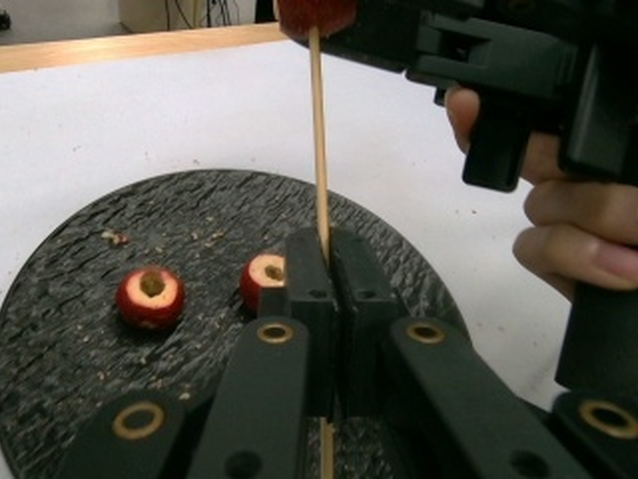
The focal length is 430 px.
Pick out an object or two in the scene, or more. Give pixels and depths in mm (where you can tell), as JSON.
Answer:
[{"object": "plate", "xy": [74, 382], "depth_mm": 157}, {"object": "thin wooden skewer", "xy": [318, 130]}]

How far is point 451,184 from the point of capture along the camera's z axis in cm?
36.1

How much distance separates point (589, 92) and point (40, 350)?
0.194 m

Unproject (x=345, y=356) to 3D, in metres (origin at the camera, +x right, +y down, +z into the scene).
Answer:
(0.005, 0.022, 0.081)

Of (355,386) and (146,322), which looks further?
(146,322)

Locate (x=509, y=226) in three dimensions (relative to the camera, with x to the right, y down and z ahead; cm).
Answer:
(14.1, -1.0, 33.7)

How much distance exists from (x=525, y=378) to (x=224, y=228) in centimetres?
18.1

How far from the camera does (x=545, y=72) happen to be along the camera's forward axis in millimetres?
144

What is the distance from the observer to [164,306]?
0.587ft

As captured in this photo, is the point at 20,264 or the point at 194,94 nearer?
the point at 20,264

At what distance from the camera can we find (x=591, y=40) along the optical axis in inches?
4.22

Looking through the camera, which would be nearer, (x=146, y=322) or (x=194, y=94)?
(x=146, y=322)

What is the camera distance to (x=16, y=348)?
0.155 metres

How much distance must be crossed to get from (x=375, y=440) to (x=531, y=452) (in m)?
0.140

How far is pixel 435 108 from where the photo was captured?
1.506 ft

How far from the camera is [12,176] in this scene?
243mm

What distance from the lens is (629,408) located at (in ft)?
0.202

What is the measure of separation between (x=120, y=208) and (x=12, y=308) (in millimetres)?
75
